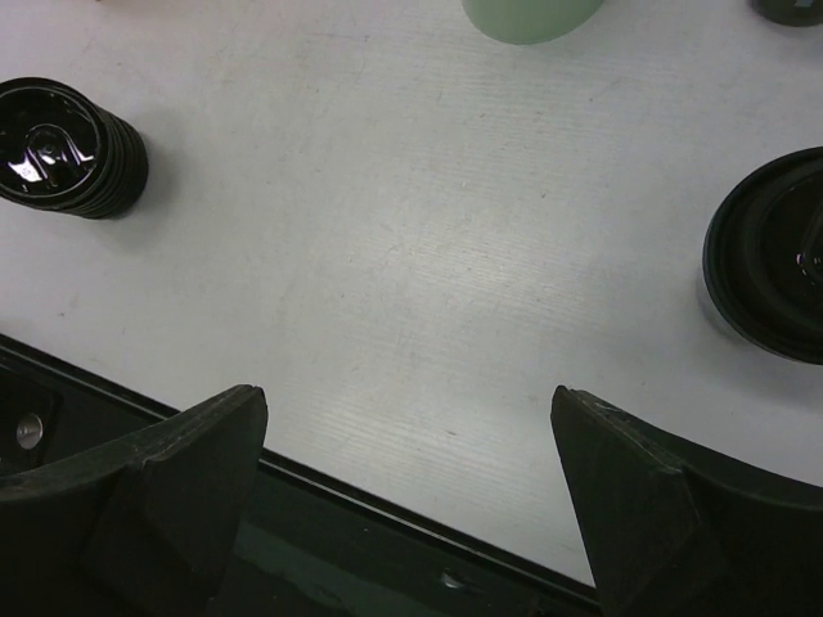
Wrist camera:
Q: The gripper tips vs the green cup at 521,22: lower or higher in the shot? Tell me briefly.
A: The gripper tips are lower in the shot.
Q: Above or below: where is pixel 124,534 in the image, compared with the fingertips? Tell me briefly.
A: Pixel 124,534 appears below the fingertips in the image.
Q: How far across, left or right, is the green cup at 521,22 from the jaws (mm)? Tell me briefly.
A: Maybe 75 millimetres right.
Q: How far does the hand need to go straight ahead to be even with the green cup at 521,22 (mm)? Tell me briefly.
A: 266 millimetres or so.
